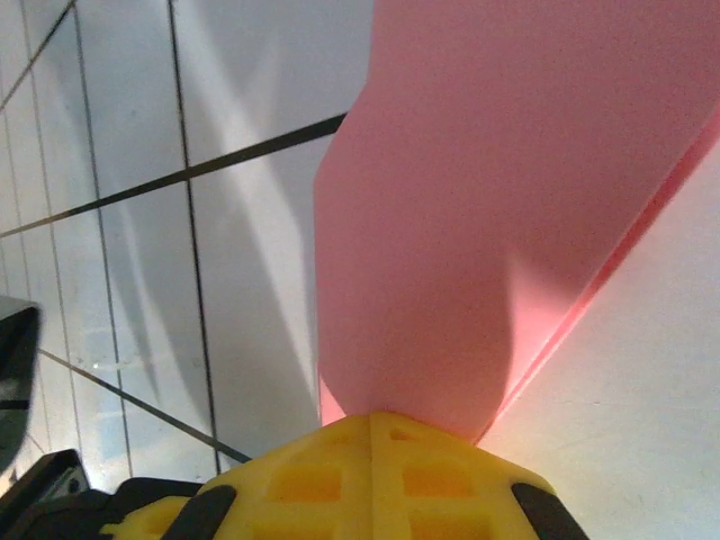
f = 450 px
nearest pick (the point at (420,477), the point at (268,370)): The point at (420,477).
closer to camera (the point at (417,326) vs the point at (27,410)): The point at (417,326).
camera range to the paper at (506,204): 67 millimeters.
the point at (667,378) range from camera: 65 millimeters.
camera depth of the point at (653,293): 65 millimeters.
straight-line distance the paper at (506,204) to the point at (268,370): 95 millimeters.
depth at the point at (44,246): 316 millimeters.
